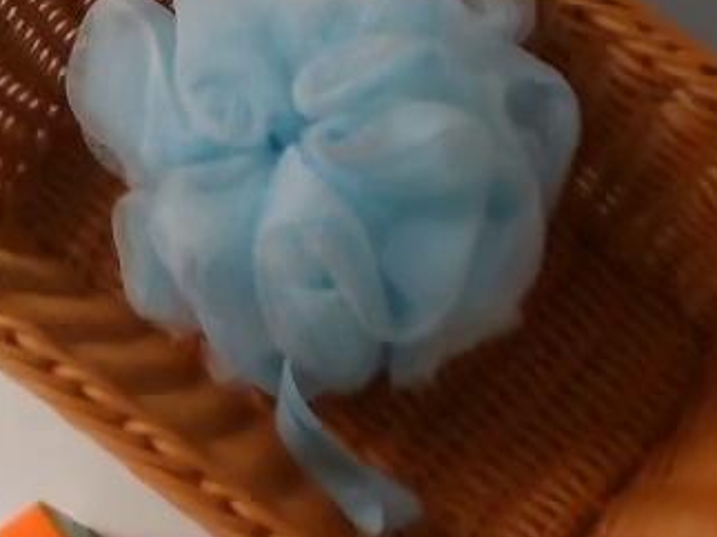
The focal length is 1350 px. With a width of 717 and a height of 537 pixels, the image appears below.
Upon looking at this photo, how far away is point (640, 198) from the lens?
449 mm

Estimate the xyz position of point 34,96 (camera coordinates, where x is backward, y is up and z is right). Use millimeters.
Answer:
(-470, 59, -110)

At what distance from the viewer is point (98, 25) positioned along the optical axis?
412 millimetres

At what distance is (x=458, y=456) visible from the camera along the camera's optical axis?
458 millimetres

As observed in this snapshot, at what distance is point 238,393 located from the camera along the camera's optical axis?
0.453m

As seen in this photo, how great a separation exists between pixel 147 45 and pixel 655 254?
0.186 m

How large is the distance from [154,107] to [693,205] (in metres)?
0.173

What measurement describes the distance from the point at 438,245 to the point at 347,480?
0.092m

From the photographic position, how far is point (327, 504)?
41.0cm

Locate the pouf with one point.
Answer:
[329,169]

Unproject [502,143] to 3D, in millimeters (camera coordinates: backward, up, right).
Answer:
(-380, 35, 40)

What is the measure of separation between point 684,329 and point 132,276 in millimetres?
193

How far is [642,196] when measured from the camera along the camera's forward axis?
44.7cm

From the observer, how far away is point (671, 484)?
427 millimetres

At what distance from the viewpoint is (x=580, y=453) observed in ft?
1.504
